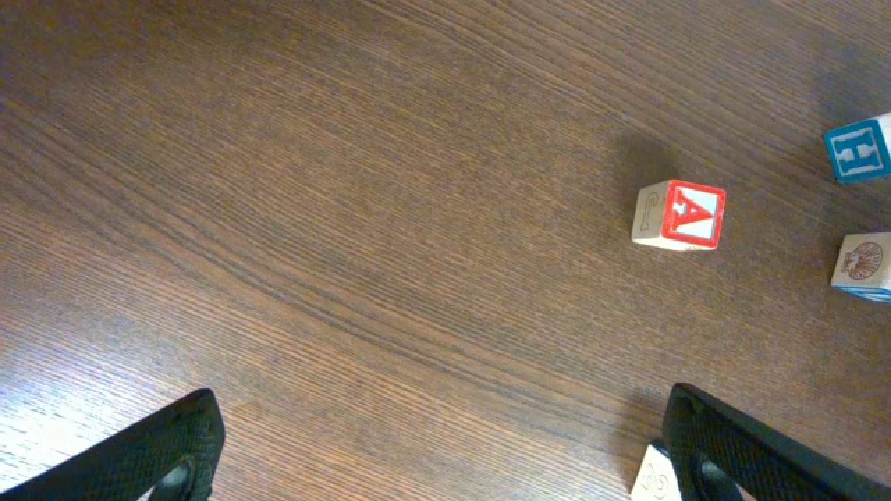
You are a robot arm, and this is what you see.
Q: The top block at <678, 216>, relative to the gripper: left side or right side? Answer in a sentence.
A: With the gripper as reference, the top block at <678, 216> sits to the right.
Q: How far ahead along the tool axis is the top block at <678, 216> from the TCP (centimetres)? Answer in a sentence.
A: For the fingertips to be even with the top block at <678, 216>, the arm must advance 13.3 cm.
